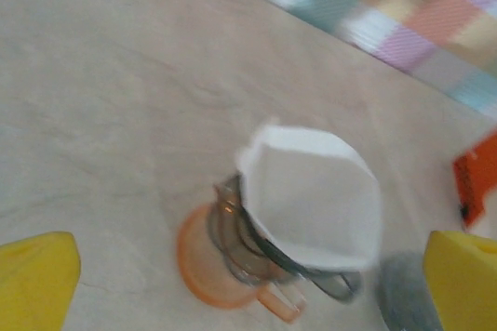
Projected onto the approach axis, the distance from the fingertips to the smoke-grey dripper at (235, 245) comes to 14.3 centimeters.
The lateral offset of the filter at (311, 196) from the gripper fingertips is 4.6 centimeters to the right.
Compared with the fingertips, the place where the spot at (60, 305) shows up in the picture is lower.
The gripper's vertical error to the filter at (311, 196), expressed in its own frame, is 9.9 centimeters down.
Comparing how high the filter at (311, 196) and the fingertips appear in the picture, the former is higher.
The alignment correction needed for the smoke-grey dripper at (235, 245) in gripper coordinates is 1.0 centimeters to the left and 14.6 centimeters down.
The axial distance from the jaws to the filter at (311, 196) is 14.5 centimeters.
